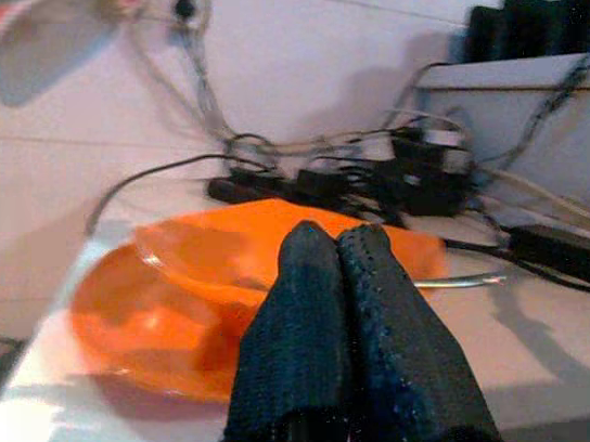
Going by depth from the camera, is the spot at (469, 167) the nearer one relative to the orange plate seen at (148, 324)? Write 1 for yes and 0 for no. 0
